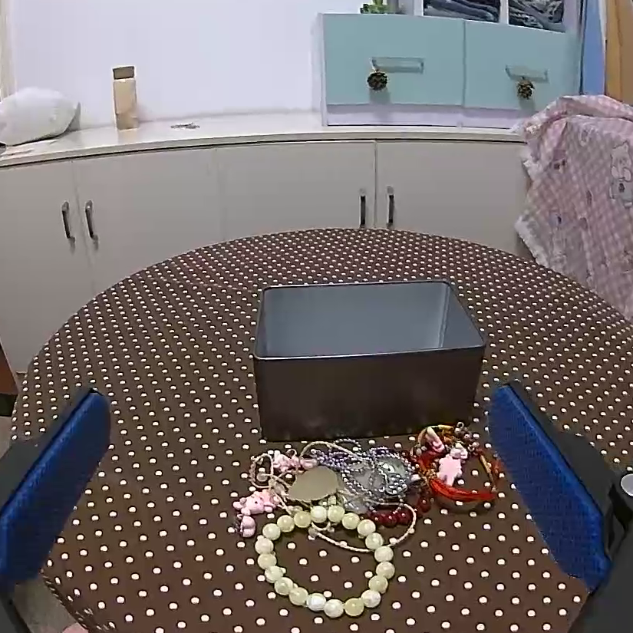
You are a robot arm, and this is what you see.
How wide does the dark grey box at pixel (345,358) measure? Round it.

Close to 5 inches.

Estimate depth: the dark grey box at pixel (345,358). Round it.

Maybe 10 inches.

